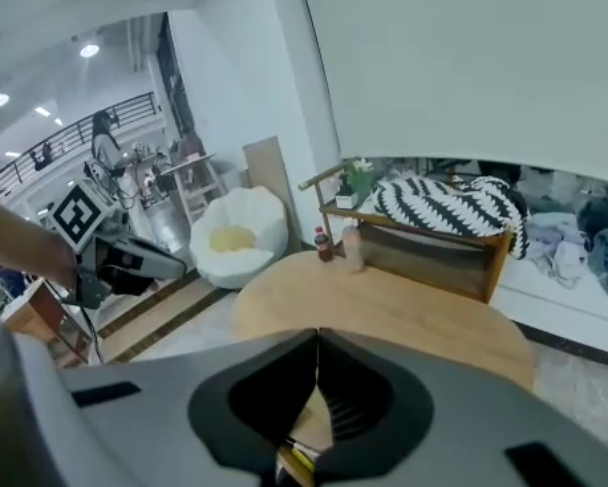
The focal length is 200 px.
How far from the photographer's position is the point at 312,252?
3.215ft

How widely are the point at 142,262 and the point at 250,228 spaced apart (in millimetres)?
1534

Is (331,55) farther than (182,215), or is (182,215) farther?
(182,215)

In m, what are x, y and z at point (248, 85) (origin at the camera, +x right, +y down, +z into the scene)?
(-0.437, -1.187, 1.266)

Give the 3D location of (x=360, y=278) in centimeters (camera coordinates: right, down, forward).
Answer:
(21.3, 13.3, 74.2)

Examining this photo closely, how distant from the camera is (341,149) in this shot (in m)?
1.22

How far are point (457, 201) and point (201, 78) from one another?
2804mm

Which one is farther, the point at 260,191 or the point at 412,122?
the point at 260,191

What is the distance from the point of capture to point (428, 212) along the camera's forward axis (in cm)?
46.9

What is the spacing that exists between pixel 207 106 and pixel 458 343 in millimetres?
2979

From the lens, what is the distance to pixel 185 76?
217.4 centimetres

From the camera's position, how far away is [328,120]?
1133mm

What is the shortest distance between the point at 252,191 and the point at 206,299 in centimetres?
99.1

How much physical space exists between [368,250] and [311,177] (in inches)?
25.34

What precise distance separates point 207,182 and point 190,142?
167.7 centimetres

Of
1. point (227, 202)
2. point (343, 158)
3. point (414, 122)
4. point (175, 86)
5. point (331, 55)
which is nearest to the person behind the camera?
point (414, 122)

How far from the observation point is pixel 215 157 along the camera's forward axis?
8.617 feet

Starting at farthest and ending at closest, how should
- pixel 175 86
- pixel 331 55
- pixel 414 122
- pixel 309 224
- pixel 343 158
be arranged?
1. pixel 175 86
2. pixel 309 224
3. pixel 343 158
4. pixel 331 55
5. pixel 414 122

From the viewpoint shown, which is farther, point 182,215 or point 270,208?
point 182,215

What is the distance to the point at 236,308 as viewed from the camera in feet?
2.56

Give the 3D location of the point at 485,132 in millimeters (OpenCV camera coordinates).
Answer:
(740, -457, 575)

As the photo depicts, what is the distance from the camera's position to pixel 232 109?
5.313ft

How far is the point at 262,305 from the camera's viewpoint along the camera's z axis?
2.495 ft
